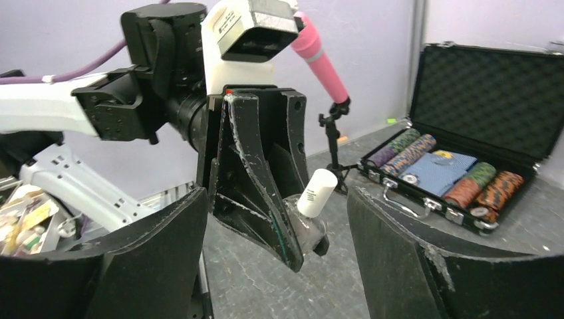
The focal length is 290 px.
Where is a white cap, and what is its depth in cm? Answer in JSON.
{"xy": [322, 184], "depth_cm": 17.7}
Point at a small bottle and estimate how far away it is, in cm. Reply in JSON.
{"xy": [304, 205], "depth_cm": 19.0}
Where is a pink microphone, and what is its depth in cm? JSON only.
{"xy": [306, 44], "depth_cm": 41.8}
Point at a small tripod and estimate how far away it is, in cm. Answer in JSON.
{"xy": [339, 109], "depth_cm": 55.2}
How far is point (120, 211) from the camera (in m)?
0.437
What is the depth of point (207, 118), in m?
0.202
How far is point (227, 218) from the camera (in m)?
0.225
